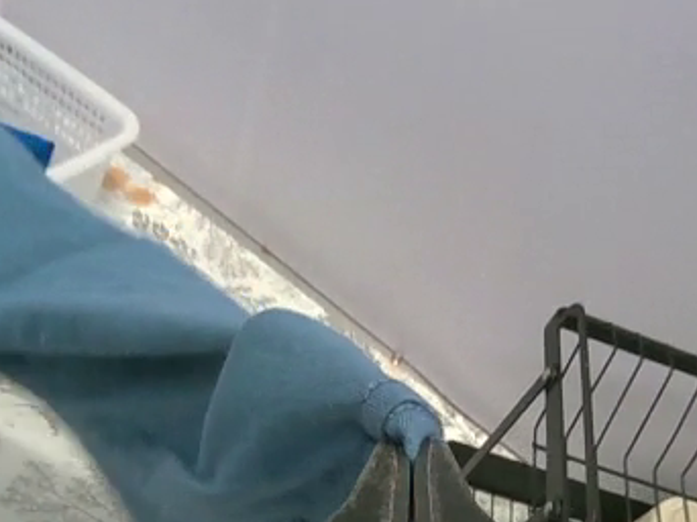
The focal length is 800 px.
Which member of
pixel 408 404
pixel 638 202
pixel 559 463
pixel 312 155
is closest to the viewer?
pixel 408 404

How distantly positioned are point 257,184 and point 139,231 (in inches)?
4.94

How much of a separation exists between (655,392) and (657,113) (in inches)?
9.08

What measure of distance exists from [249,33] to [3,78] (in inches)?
10.80

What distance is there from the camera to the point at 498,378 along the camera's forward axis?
0.73 m

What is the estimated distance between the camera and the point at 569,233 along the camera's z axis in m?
0.63

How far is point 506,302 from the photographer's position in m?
0.69

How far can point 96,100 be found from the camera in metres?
0.79

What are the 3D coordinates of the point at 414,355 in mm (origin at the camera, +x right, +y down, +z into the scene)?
(67, 95, 795)

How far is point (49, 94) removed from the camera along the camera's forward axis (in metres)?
0.83

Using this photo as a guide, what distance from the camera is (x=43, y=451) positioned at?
62.7cm

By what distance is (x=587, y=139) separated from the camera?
0.59 metres

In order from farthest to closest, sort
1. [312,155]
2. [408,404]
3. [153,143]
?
[153,143]
[312,155]
[408,404]

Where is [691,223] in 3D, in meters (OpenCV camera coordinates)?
(0.246, -0.028, 0.560)

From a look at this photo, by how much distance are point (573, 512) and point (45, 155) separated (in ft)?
1.99

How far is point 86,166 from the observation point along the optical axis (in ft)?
2.35

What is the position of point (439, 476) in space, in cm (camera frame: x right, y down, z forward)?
(1.4, 3.3, 11.8)

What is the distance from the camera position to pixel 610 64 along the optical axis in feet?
1.83

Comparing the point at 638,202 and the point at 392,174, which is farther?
the point at 392,174

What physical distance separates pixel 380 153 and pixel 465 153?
0.295 ft

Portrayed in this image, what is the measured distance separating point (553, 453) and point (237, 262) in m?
0.47

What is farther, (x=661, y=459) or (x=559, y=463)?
(x=661, y=459)
